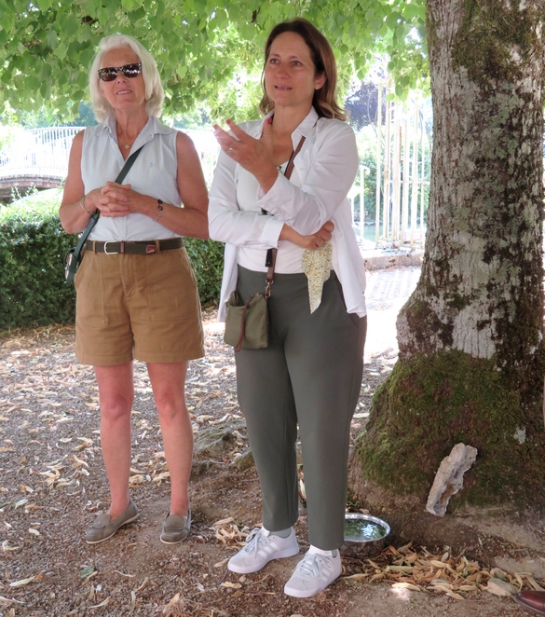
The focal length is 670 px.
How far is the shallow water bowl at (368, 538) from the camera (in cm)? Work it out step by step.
Edge pixels: (344, 532), (390, 532)
Real size ≈ 20.4 cm
Size in pixels = 390 - 344 = 46 px
Distance = focal length · real size / size in pixels = 670 · 20.4 / 46 = 297.1 cm
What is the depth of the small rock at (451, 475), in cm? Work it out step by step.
Edge pixels: (466, 445), (432, 514)
Real size ≈ 34.0 cm
Size in pixels = √((466 - 432)² + (514 - 445)²) = 77 px
Distance = focal length · real size / size in pixels = 670 · 34.0 / 77 = 295.8 cm
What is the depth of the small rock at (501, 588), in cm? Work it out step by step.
Edge pixels: (487, 582), (514, 594)
Real size ≈ 11.8 cm
Size in pixels = √((514 - 487)² + (594 - 582)²) = 30 px
Distance = focal length · real size / size in pixels = 670 · 11.8 / 30 = 263.5 cm
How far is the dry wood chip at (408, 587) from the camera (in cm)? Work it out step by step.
Edge pixels: (392, 584), (421, 588)
Real size ≈ 11.6 cm
Size in pixels = √((421 - 392)² + (588 - 584)²) = 29 px
Distance = focal length · real size / size in pixels = 670 · 11.6 / 29 = 268.0 cm
